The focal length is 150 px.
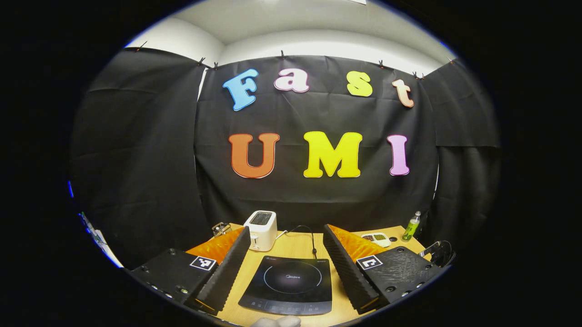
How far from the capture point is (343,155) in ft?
2.52

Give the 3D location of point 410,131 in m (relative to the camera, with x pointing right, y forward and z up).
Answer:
(0.815, 0.702, 0.267)

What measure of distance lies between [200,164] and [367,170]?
99.6 cm

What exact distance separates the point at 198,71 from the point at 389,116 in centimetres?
136.1

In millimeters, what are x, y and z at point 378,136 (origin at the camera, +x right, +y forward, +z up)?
(534, 750, 206)

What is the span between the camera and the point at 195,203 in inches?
28.46

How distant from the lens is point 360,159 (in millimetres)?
761

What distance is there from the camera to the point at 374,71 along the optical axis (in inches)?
28.21

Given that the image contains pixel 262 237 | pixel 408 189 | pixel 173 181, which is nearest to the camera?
pixel 262 237

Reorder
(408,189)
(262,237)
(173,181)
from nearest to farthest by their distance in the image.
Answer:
(262,237)
(173,181)
(408,189)

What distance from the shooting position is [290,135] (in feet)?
2.58

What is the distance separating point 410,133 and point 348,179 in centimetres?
59.1

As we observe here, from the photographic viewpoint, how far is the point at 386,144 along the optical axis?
0.74 meters

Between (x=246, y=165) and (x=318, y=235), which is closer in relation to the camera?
(x=318, y=235)

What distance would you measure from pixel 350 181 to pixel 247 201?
603 millimetres

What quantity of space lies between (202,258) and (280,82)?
97.4 centimetres

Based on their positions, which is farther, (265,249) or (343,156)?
(343,156)

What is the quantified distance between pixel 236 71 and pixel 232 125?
1.612 feet

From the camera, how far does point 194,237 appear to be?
66.1cm

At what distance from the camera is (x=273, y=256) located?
46.0 centimetres

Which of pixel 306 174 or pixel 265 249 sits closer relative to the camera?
pixel 265 249

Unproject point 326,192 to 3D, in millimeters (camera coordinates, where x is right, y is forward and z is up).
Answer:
(203, 775, -167)

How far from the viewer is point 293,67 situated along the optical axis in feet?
2.51
